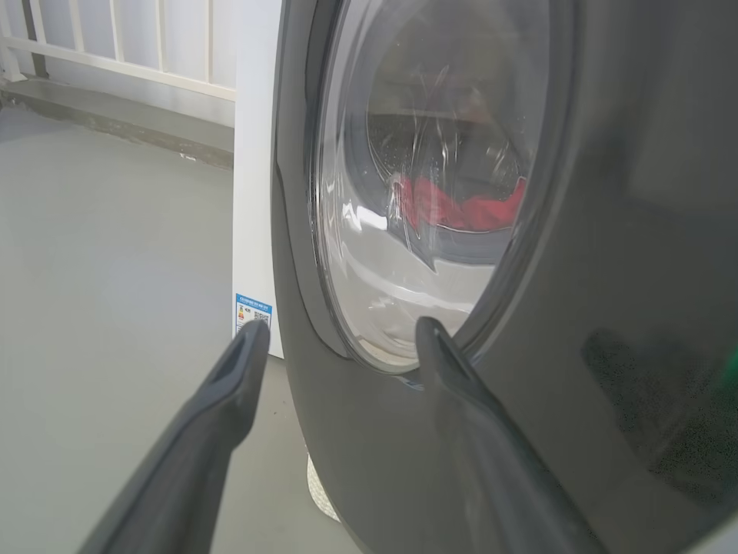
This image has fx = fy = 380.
1. Between pixel x=260, y=208 and the grey floor near x=42, y=308, how much farther out is the latter? Measure in m. A rough figure will do. Digits only.
0.10
2. Find the depth of the white washing machine near x=253, y=155. Measure in m. A rough figure will do. Digits only.
0.46
3. How far back from the lens is pixel x=192, y=280? Measure in m. A rough figure will do. Digits only.
0.77
